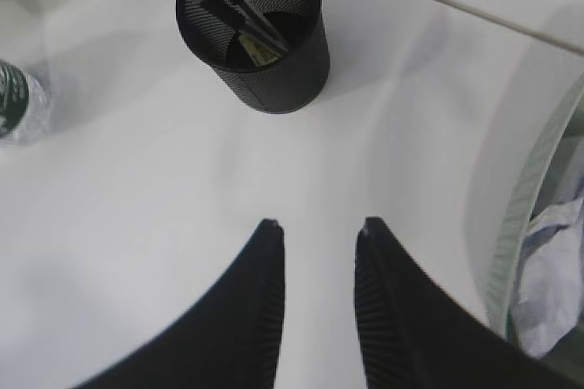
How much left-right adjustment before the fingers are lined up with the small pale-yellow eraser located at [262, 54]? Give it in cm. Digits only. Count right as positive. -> -3.6
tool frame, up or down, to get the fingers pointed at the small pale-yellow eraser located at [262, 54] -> down
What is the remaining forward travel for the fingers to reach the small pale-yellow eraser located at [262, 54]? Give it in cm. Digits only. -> 25.4
